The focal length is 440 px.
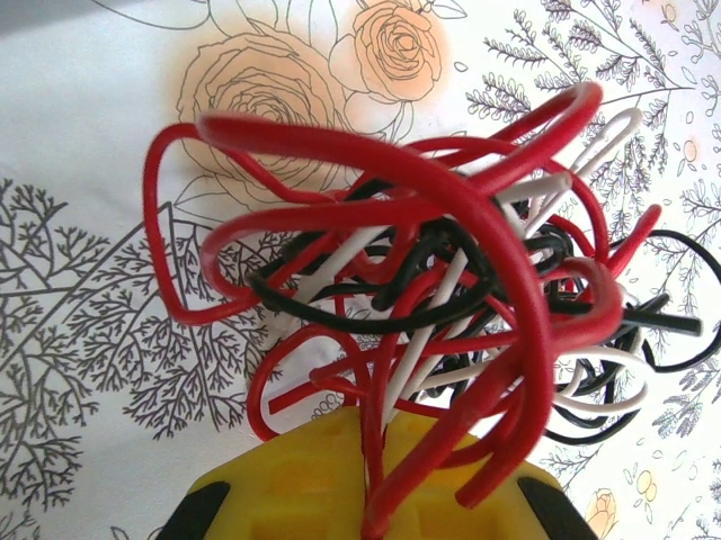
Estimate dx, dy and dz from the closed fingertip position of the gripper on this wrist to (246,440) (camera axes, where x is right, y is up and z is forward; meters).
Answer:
(-0.027, -0.002, 0.000)

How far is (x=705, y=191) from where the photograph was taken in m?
0.181

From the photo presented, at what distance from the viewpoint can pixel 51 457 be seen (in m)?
0.078

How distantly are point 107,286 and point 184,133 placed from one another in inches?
1.30

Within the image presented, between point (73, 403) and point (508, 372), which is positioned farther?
point (73, 403)

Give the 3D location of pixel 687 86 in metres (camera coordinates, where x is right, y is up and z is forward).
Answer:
(0.132, 0.075, 0.177)

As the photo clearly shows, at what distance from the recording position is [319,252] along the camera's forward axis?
82 mm

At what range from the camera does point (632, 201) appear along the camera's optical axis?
6.22 inches

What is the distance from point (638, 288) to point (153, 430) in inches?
6.34

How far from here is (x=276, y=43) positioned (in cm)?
9.9

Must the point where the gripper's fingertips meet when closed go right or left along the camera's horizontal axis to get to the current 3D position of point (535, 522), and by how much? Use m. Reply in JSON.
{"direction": "right", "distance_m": 0.019}

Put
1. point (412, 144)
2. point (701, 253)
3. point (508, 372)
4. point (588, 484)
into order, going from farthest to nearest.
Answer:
point (701, 253) → point (588, 484) → point (412, 144) → point (508, 372)

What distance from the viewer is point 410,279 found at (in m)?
0.072

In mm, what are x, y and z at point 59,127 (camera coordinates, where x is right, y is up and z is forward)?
(-56, 26, 80)

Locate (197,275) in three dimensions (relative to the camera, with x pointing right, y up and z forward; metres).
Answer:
(-0.034, -0.001, 0.090)

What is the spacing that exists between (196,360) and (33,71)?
0.061 meters

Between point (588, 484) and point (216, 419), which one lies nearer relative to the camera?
point (216, 419)

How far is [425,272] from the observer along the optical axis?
0.243 feet

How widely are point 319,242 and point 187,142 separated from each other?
37 mm

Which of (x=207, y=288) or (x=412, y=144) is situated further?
(x=412, y=144)

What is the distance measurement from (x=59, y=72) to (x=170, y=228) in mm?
34

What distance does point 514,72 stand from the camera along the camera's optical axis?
13.2cm

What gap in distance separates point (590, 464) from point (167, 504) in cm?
13.0

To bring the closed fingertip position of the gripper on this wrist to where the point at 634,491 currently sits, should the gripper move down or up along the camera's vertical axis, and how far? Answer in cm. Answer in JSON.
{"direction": "down", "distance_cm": 4.5}

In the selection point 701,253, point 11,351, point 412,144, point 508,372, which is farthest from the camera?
point 701,253

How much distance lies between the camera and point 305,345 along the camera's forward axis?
10.0 centimetres

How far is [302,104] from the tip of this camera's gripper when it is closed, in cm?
7.5
